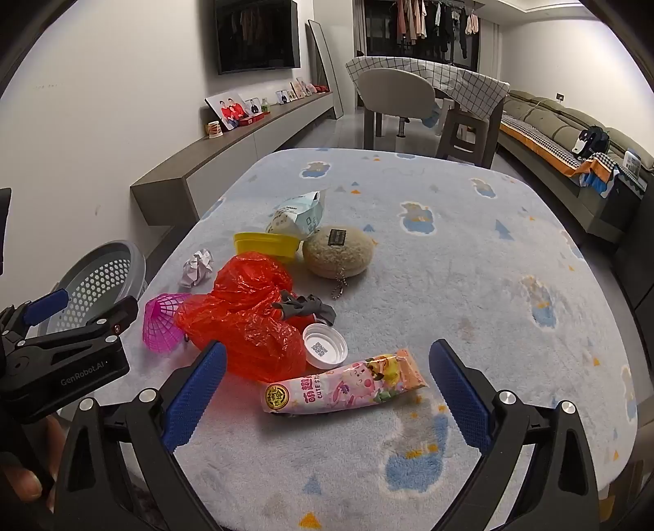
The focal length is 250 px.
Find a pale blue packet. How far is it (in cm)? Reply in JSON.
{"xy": [301, 213], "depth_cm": 22.9}
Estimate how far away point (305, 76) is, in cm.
223.3
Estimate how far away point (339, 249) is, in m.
0.246
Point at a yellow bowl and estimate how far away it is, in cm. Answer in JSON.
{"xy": [265, 243], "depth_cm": 23.3}
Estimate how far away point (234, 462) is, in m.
0.146
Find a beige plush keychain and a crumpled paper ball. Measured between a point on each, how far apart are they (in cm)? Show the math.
Beige plush keychain: at (337, 251), depth ≈ 24.6 cm
Crumpled paper ball: at (198, 268), depth ≈ 26.6 cm
Gap across the image ≈ 16.2 cm
Depth gap = 26.6 − 24.6 = 2.0 cm
Total distance = √(gap across the image² + depth gap²) = √(16.2² + 2.0²) = 16.3 cm
